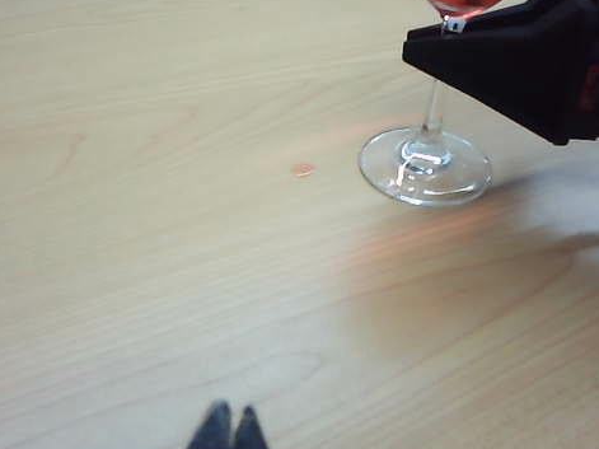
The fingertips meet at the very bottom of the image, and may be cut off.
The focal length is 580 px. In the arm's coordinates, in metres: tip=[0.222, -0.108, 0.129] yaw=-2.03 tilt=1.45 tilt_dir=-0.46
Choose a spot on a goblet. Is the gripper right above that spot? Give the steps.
Goblet: pixel (426, 159)
Spot straight below the gripper: below the image
Gap right in the image ~ 0.084 m
Gap up in the image ~ 0.231 m
Image right, in the arm's axes = (cos(yaw), sin(yaw)) = (cos(-2.03), sin(-2.03)) = (-0.443, -0.896)
Image up, in the arm's axes = (-sin(yaw), cos(yaw)) = (0.896, -0.443)
Move = gap right * image right + gap up * image up = 0.084 * (-0.443, -0.896) + 0.231 * (0.896, -0.443) = (0.170, -0.178) m
New position = tip + move = (0.222, -0.108) + (0.170, -0.178) = (0.392, -0.286) m
Distance to move = sqrt(0.170**2 + (-0.178)**2) = 0.246 m
Lined up (within 0.02 m)? 0.246 >= 0.02, so no
